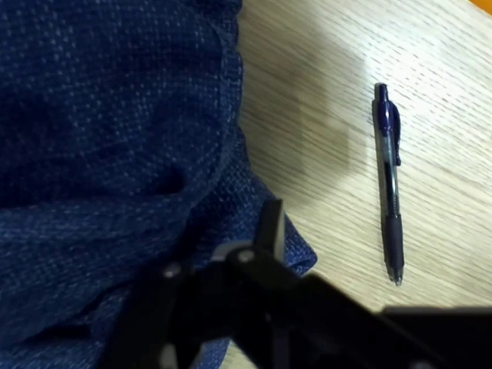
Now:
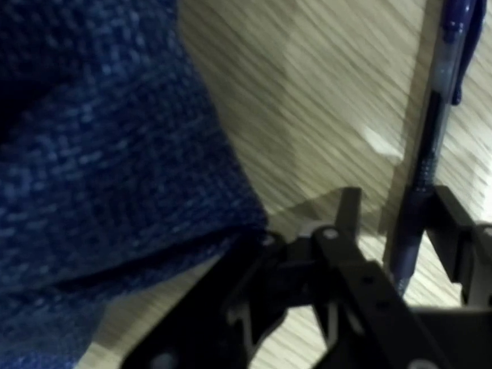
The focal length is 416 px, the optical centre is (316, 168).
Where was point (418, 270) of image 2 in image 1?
[407, 263]
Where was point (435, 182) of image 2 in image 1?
[401, 209]
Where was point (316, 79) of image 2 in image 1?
[320, 170]
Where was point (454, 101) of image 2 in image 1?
[397, 164]
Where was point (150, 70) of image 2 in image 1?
[259, 200]
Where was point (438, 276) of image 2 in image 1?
[420, 264]
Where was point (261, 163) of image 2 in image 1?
[301, 222]
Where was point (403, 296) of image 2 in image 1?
[402, 280]
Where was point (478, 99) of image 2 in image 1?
[410, 159]
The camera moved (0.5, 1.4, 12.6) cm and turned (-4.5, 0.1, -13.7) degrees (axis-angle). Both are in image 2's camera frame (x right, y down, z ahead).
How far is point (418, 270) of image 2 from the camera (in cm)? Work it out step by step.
Same point in image 1: (407, 263)
Lens distortion: small
With the camera's turn undone = (407, 263) rotated by (4.5, -0.1, 13.7) degrees = (384, 248)
Shift in x = 384 − 418 = -34 px
Pixels from centre = 384 − 316 = 68 px
Depth = (focal length × move right − pixels from centre × move ahead) / shift = (416 × 0.5 − 68 × 12.6) / (-34) = (208 − 856.8) / (-34) = -648.8 / (-34) = 19.1 cm
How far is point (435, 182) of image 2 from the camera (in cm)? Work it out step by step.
Same point in image 1: (401, 209)
Lens distortion: small
With the camera's turn undone = (401, 209) rotated by (4.5, -0.1, 13.7) degrees = (392, 195)
Shift in x = 392 − 435 = -43 px
Pixels from centre = 392 − 316 = 76 px
Depth = (focal length × move right − pixels from centre × move ahead) / shift = (416 × 0.5 − 76 × 12.6) / (-43) = (208 − 957.6) / (-43) = -749.6 / (-43) = 17.4 cm
